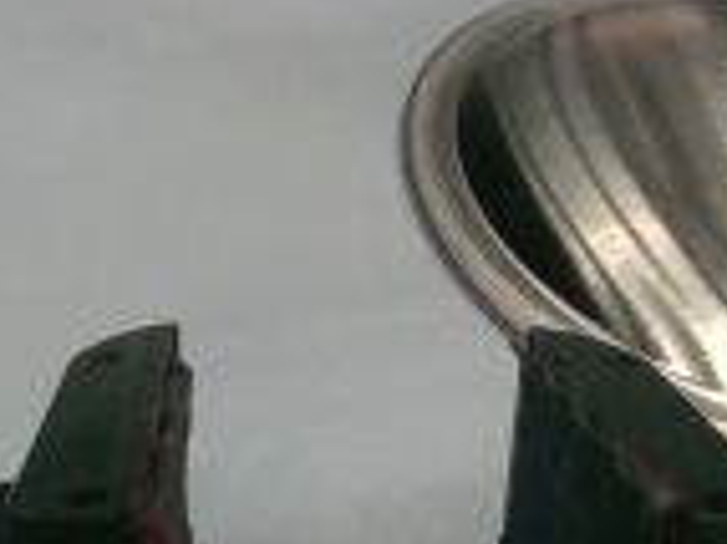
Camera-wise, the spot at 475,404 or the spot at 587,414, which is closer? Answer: spot at 587,414
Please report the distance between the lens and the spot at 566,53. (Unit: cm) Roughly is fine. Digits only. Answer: 23
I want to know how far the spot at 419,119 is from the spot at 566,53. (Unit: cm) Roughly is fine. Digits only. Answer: 4
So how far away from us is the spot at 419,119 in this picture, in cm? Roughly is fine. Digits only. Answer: 21
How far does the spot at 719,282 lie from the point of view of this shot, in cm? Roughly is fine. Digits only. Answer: 19
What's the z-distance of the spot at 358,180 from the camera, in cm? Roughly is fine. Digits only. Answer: 20
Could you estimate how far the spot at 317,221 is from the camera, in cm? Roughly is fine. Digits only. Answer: 19
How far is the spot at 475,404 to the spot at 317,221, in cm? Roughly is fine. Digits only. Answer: 4
